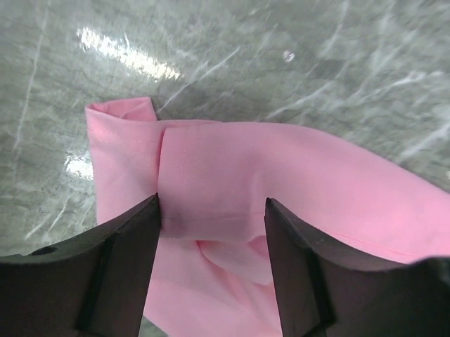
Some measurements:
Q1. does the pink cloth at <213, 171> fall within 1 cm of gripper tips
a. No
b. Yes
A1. a. No

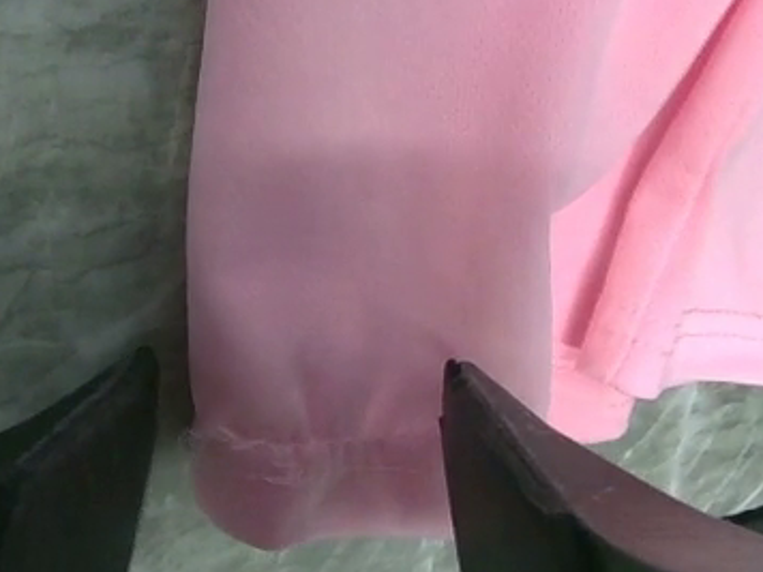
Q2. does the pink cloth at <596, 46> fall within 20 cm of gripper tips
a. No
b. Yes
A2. b. Yes

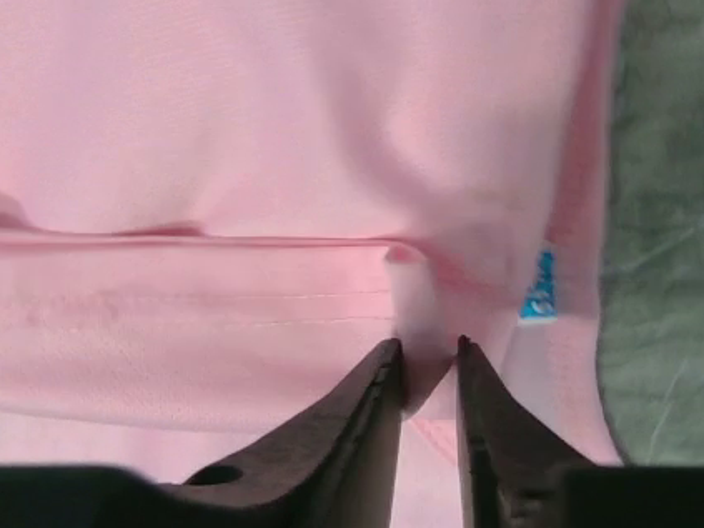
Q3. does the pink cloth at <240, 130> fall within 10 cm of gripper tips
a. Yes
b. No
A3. a. Yes

